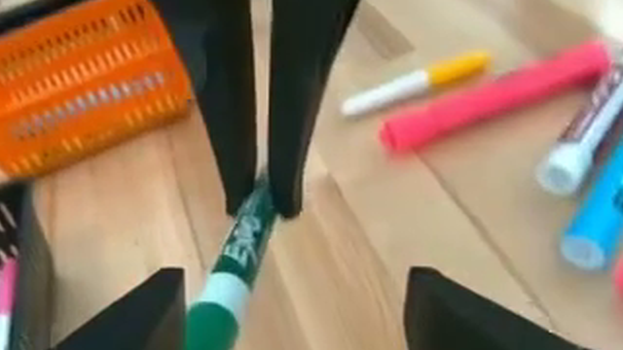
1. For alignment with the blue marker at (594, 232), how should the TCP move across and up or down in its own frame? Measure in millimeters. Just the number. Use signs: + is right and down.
(125, 41)
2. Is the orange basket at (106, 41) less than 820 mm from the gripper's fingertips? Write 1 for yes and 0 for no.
1
